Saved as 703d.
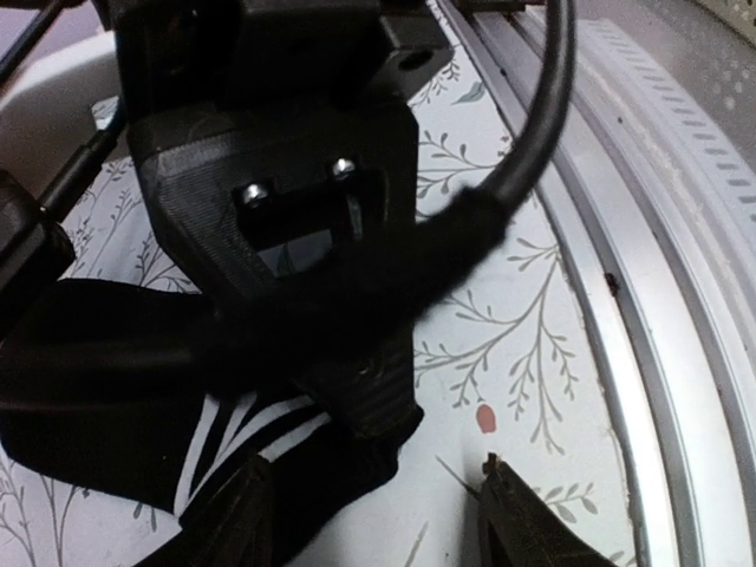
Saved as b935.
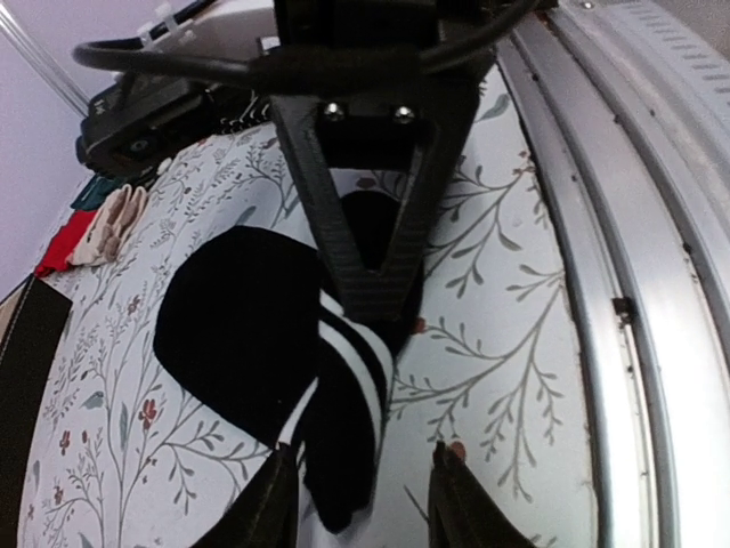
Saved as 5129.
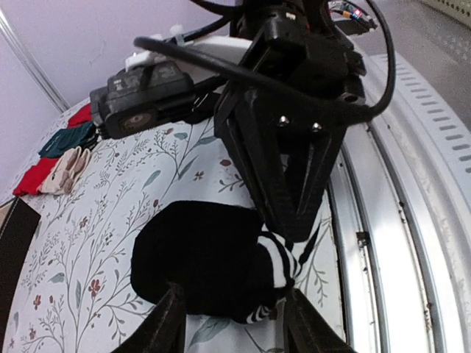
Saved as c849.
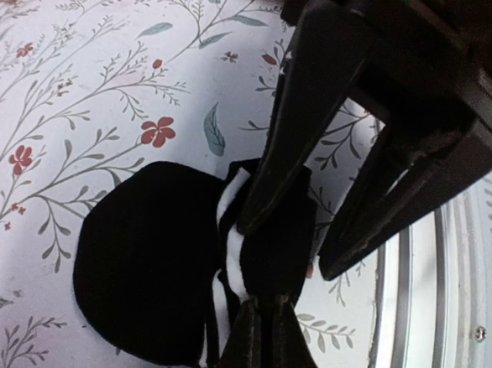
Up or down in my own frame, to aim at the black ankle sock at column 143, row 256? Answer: Nudge it up.
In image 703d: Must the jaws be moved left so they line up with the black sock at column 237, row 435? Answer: yes
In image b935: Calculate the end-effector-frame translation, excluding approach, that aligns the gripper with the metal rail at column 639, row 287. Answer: Translate 9 centimetres to the right and 4 centimetres up.
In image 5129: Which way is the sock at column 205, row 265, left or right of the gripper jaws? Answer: That's left.
